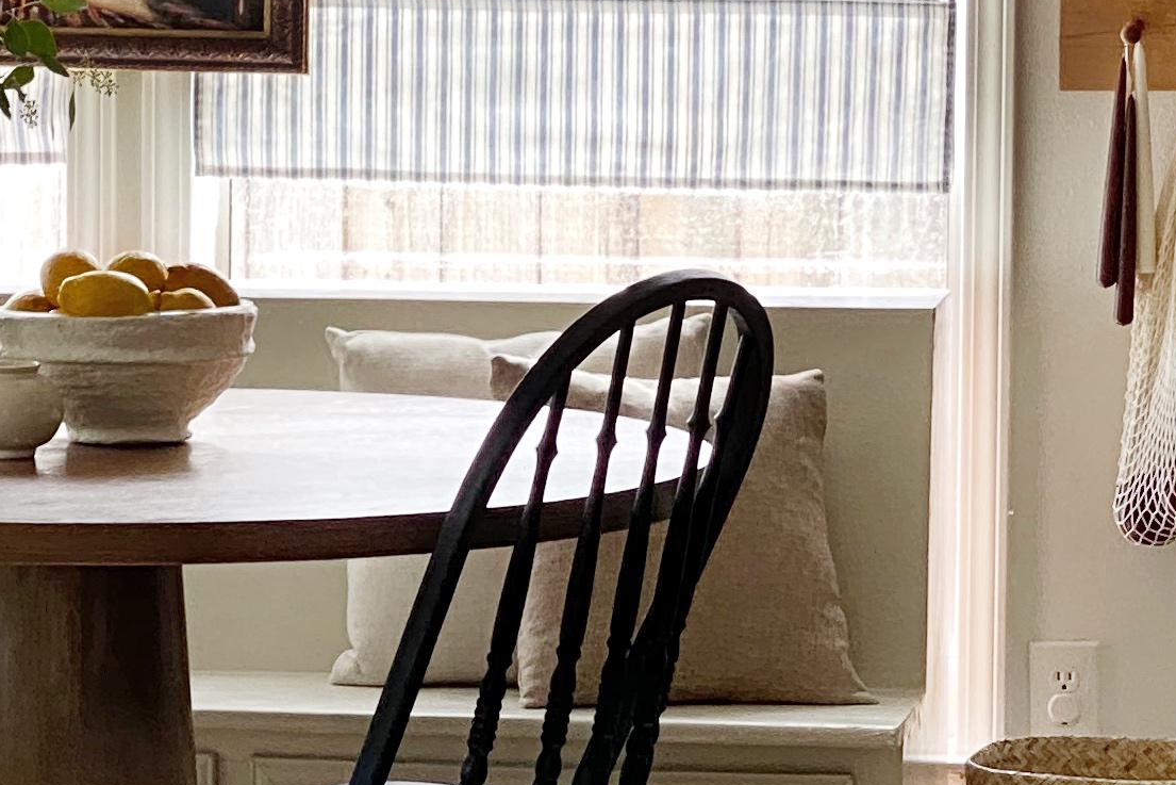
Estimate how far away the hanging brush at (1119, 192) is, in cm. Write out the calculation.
Opposite edges: (1132, 22), (1117, 319)
Real size parallel to the image plane ~ 34.4 cm
Apparent size = sqrt((1132 - 1117)**2 + (319 - 22)**2) = 297 px
Focal length ~ 4300 px
Depth = focal length * real size / apparent size = 4300 * 34.4 / 297 = 498.0 cm
